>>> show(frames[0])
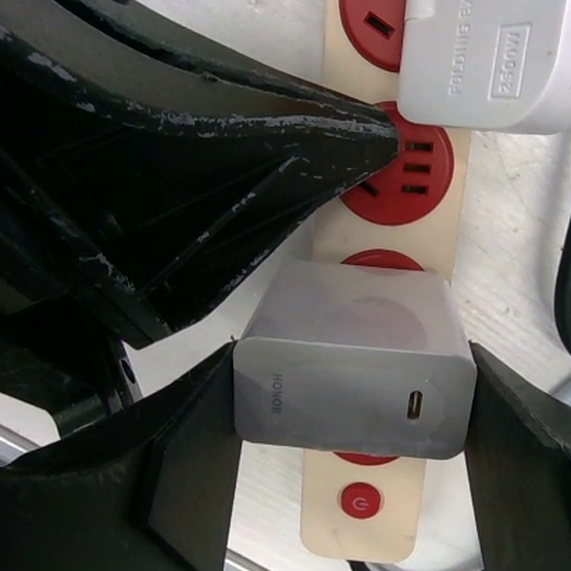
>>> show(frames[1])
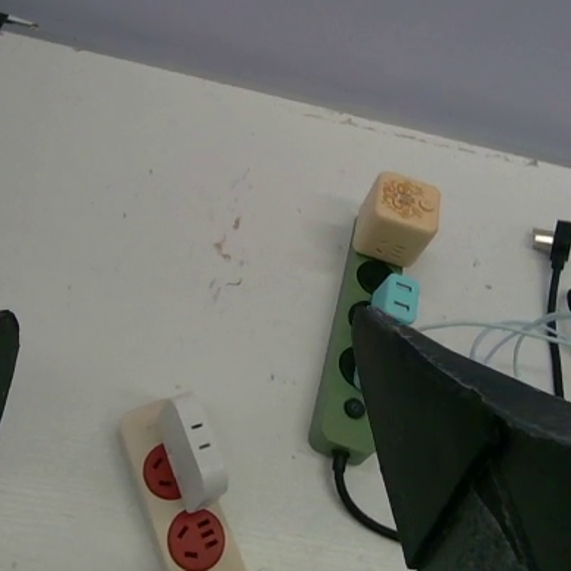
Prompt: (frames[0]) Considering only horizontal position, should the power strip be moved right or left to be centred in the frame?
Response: left

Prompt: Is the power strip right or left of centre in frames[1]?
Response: left

